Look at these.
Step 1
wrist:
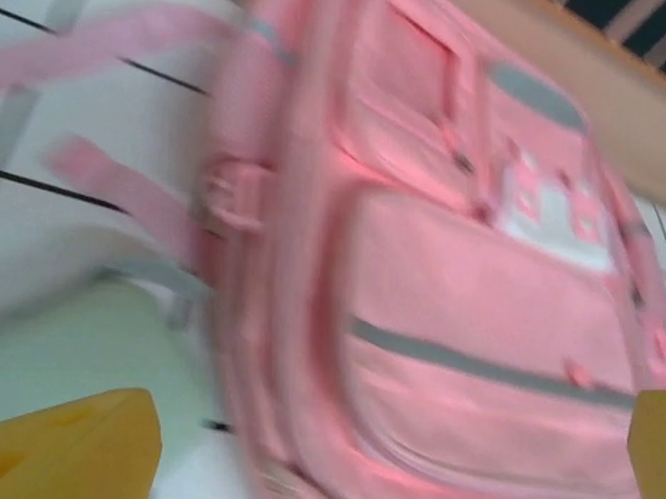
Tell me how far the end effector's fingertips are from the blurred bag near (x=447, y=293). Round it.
0.22 metres.

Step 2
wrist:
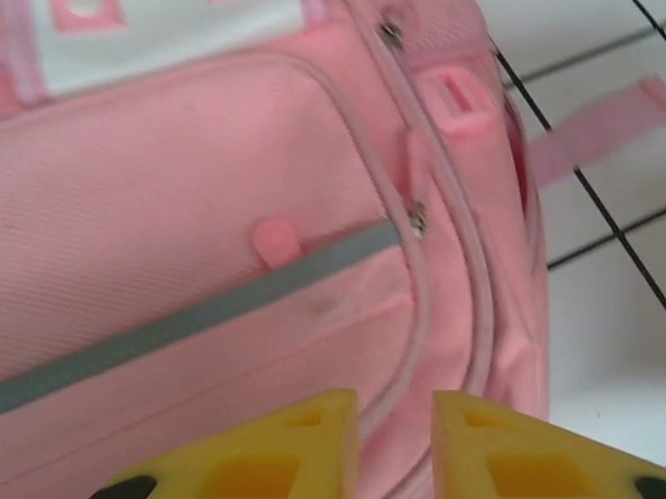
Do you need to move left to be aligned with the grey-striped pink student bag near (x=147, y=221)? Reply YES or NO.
YES.

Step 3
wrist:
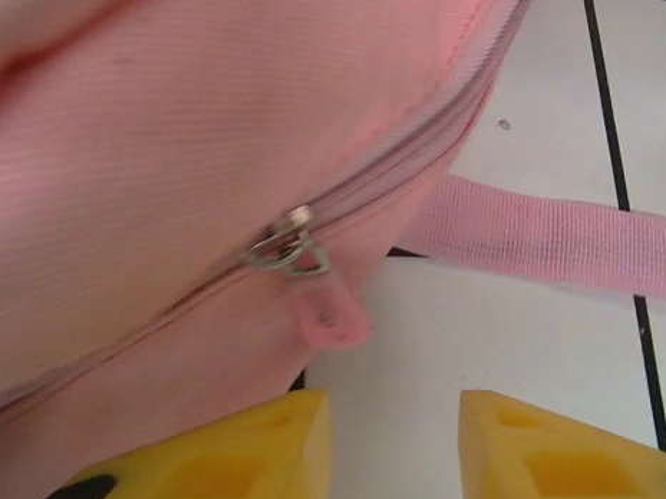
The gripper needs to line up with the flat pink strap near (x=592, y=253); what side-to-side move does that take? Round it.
Right by 0.06 metres.

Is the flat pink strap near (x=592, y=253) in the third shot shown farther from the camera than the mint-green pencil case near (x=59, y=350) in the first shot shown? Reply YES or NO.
NO.

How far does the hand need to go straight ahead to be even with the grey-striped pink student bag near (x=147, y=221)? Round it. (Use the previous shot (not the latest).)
0.10 metres.

